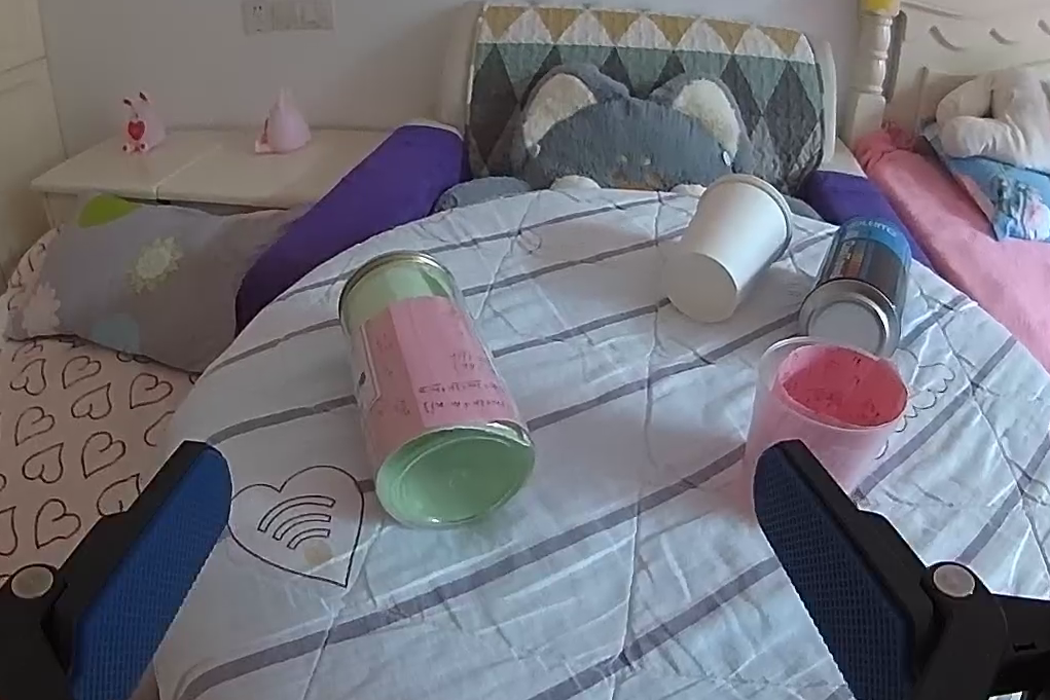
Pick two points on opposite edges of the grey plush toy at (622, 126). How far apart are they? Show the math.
Physical size ≈ 38.5 cm
Opposite edges: (520, 125), (741, 129)
Size in pixels = √((741 − 520)² + (129 − 125)²) = 221 px
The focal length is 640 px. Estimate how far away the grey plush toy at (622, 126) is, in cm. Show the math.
Depth = focal length × physical size / size in pixels = 640 × 38.5 / 221 = 111.5 cm
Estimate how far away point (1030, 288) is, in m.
0.670
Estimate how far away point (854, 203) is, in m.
0.900
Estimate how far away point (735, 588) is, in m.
0.223
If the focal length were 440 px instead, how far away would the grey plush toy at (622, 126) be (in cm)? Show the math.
Depth = focal length × physical size / size in pixels = 440 × 38.5 / 221 = 76.7 cm
